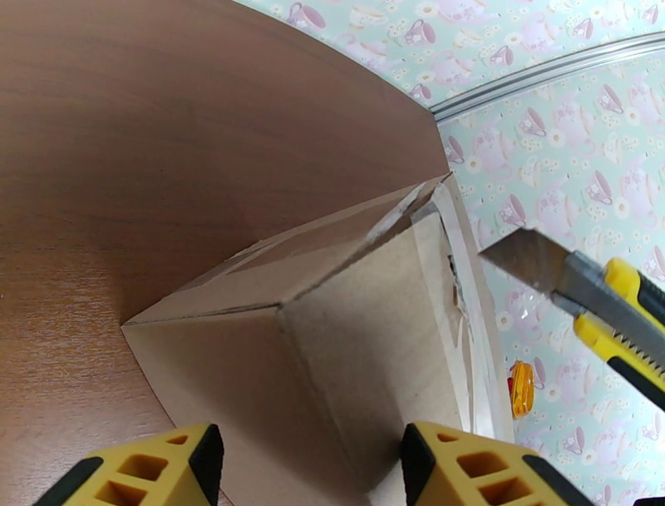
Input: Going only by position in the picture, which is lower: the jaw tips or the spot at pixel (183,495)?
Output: The spot at pixel (183,495) is lower in the picture.
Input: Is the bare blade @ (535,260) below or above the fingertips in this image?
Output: In the image, the bare blade @ (535,260) is above the fingertips.
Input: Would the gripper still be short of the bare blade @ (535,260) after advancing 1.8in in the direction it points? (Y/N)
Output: N
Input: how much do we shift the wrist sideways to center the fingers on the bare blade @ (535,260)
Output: Roughly 65mm to the right.
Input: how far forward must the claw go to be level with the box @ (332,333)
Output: Estimated 7mm.
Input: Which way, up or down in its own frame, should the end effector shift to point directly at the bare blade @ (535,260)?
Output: Move the gripper up.
